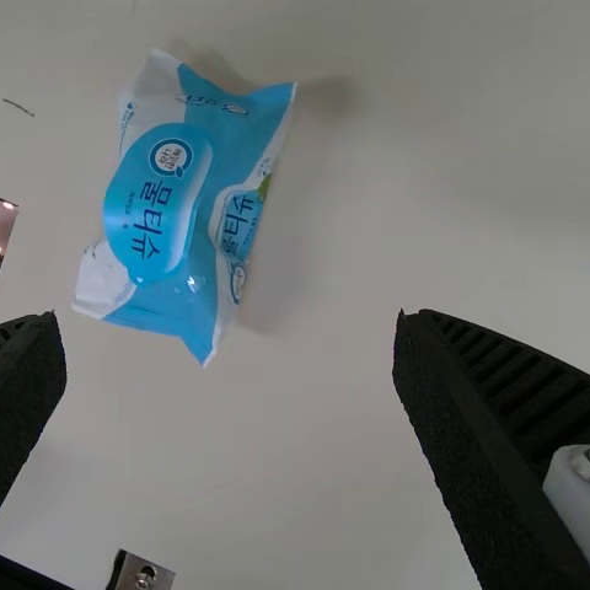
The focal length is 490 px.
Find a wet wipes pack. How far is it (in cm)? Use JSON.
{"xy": [198, 146], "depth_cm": 23.1}
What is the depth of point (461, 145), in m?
0.27
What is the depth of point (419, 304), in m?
0.27
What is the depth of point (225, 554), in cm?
29.7
